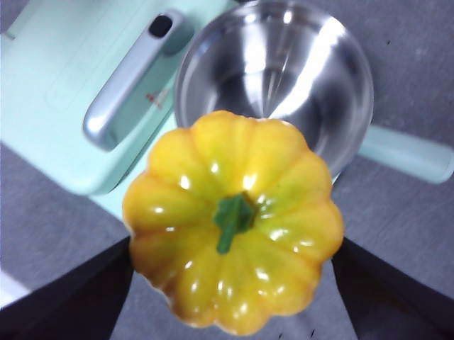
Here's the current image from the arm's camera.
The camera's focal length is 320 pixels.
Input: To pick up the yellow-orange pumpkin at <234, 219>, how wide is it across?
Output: Around 7.1cm
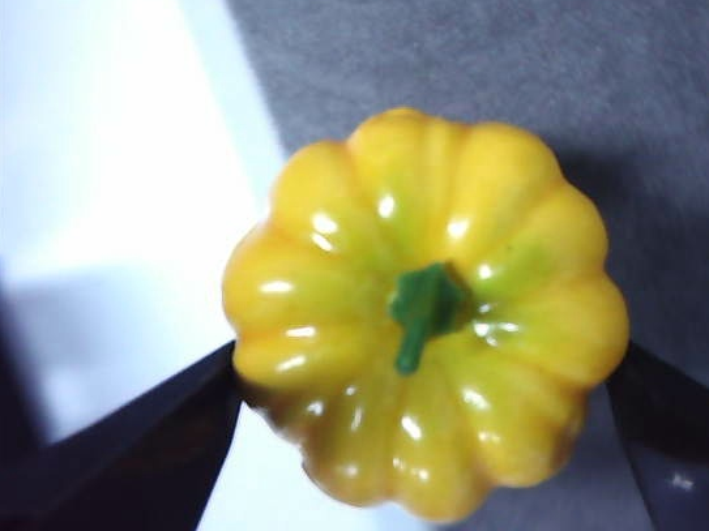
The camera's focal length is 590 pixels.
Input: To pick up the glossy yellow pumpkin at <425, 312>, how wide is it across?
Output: Around 6.7cm
